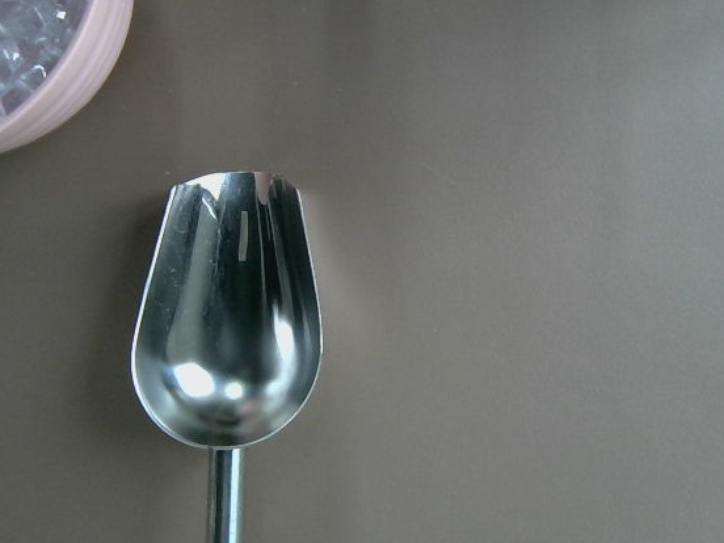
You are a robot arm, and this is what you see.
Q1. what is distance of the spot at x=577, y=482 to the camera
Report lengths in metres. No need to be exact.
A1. approximately 0.34 m

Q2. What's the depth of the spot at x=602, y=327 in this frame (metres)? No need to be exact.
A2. approximately 0.34 m

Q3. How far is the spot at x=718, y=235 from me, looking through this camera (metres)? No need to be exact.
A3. approximately 0.33 m

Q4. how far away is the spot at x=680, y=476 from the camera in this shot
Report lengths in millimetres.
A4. approximately 337 mm

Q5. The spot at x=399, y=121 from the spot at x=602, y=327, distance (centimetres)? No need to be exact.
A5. approximately 16 cm

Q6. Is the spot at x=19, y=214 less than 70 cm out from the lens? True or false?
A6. true

